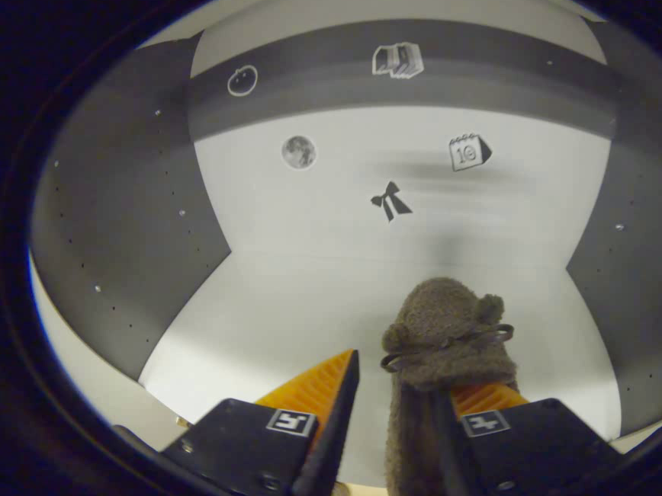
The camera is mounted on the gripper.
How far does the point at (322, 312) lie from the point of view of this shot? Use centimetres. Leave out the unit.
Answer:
24.7
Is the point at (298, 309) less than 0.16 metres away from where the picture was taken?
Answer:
No
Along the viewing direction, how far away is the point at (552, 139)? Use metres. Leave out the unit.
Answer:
0.135
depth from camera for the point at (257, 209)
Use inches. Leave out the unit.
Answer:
11.9
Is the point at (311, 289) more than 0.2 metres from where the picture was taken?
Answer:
Yes
